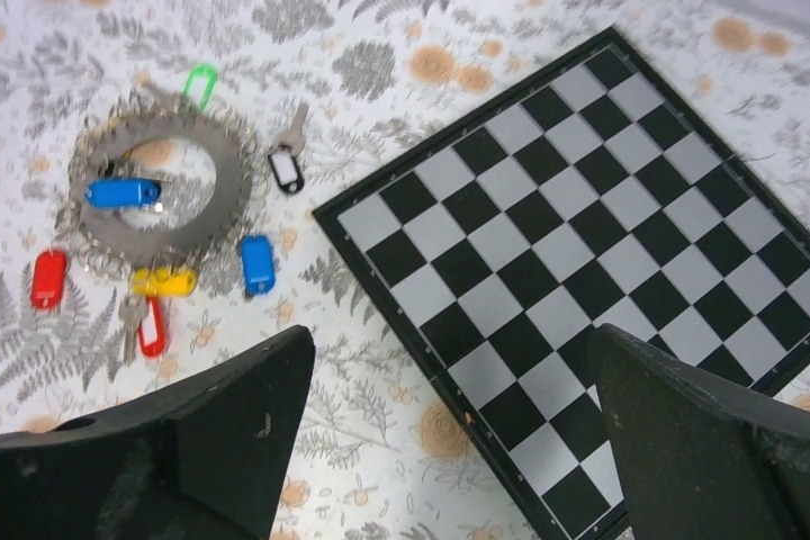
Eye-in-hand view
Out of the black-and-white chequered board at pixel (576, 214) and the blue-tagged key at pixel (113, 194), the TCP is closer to the black-and-white chequered board.
